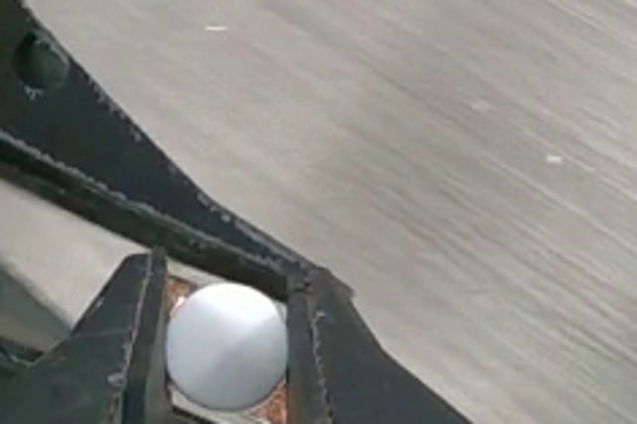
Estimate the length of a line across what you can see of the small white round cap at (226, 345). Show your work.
Real size ≈ 1.6 cm
Edges: (226, 282), (226, 411)
Size in the image = 411 − 282 = 129 px
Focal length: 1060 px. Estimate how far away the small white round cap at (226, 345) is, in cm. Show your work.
Distance = focal length × real size ÷ size in the image = 1060 × 1.6 ÷ 129 = 13.1 cm
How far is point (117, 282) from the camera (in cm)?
13.4
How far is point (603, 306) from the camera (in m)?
0.377
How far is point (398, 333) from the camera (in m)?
0.404
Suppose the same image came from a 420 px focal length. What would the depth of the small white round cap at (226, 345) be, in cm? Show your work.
Distance = focal length × real size ÷ size in the image = 420 × 1.6 ÷ 129 = 5.2 cm
